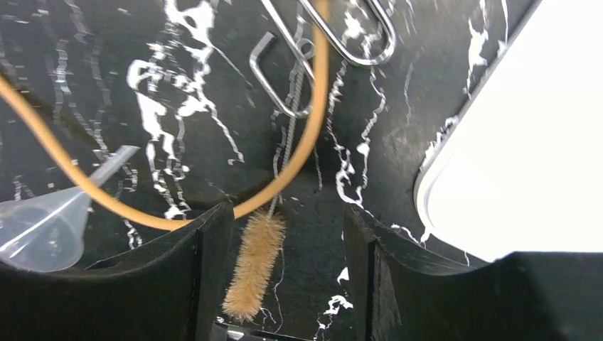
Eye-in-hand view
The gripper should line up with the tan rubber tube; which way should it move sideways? left
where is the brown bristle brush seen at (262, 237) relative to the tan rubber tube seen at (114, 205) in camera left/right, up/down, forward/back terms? 10.2 cm right, 2.1 cm down, 0.1 cm back
